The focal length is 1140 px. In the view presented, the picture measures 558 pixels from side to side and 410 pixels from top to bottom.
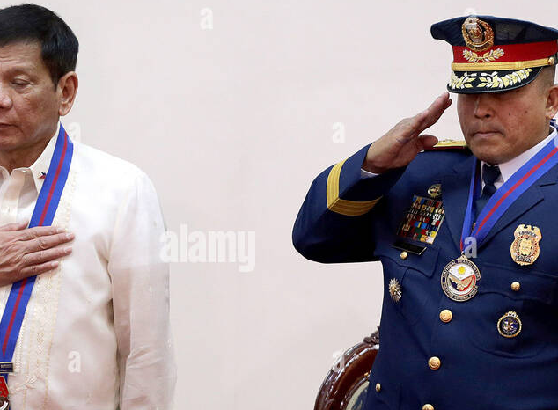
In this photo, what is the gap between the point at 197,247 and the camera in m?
3.43

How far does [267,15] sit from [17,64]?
1.50 metres

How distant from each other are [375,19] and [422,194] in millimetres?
1325

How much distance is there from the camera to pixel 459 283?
207 cm

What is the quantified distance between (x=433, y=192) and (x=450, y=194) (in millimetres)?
48

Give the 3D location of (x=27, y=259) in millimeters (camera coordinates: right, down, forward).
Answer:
(-439, 94, 1977)

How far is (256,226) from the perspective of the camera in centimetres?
343

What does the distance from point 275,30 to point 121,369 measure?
5.24 ft

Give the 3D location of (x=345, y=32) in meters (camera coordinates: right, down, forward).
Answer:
(0.19, -0.51, 3.46)

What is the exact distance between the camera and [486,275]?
205 centimetres

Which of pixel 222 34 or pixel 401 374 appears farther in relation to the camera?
pixel 222 34

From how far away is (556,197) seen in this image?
206cm

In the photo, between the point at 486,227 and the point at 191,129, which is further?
the point at 191,129

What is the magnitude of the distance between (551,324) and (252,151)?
1.56 m

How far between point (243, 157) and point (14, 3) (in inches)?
31.9

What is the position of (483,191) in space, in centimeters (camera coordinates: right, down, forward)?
(38, -2, 215)

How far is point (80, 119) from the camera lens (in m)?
3.41

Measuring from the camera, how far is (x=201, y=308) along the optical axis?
11.3ft

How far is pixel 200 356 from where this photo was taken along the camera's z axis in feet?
11.2

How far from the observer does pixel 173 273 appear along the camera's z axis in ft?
11.3

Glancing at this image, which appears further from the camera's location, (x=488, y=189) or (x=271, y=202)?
(x=271, y=202)
